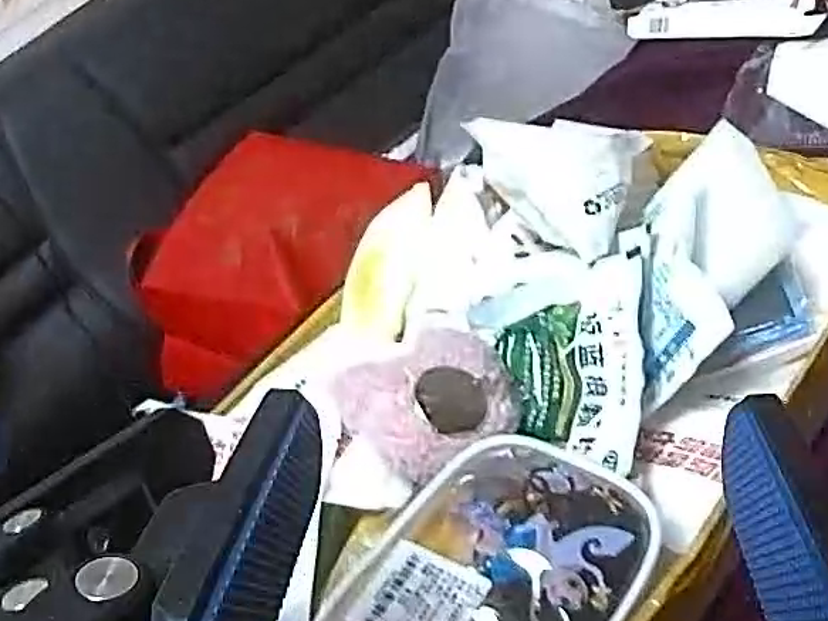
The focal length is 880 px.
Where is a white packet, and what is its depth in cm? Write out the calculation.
Pixel: (564, 181)
Opposite edges: (539, 235), (556, 130)
Apparent span = √((556 - 539)² + (235 - 130)²) = 106 px
Physical span ≈ 3.9 cm
Depth = focal length × physical span / apparent span = 880 × 3.9 / 106 = 32.4 cm
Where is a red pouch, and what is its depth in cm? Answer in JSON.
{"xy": [256, 252], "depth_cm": 84.9}
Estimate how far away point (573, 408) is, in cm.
26.5
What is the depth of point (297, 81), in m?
1.23
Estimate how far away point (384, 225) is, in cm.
35.5
